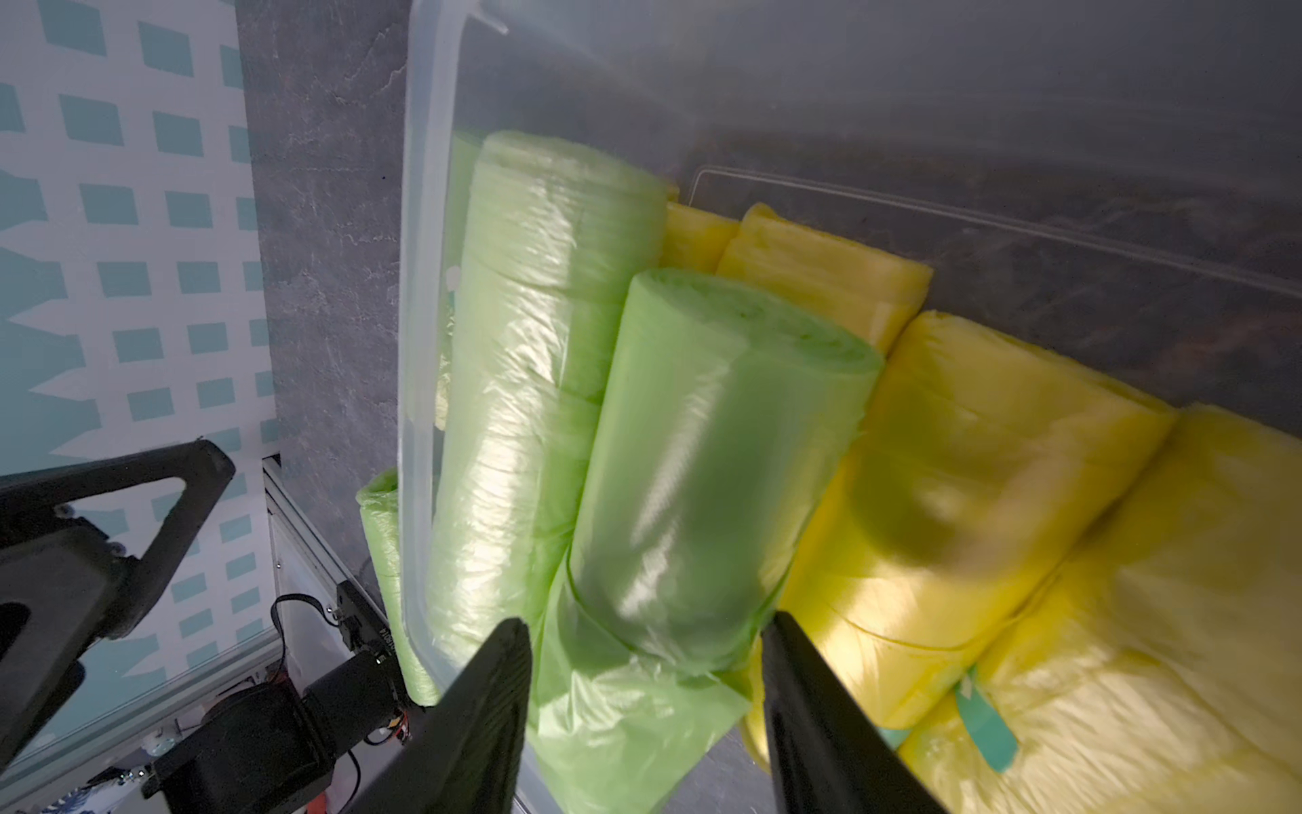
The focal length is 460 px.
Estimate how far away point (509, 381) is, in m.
0.107
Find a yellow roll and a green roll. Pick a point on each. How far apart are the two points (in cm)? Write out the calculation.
Yellow roll: pixel (834, 275), depth ~ 10.6 cm
Green roll: pixel (567, 210), depth ~ 9.5 cm
Difference across the image ~ 6.1 cm
Depth difference = 10.6 - 9.5 = 1.1 cm
Total distance = sqrt(difference across the image**2 + depth difference**2) = sqrt(6.1**2 + 1.1**2) = 6.2 cm
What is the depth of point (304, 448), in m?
0.469
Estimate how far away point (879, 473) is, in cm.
10.9
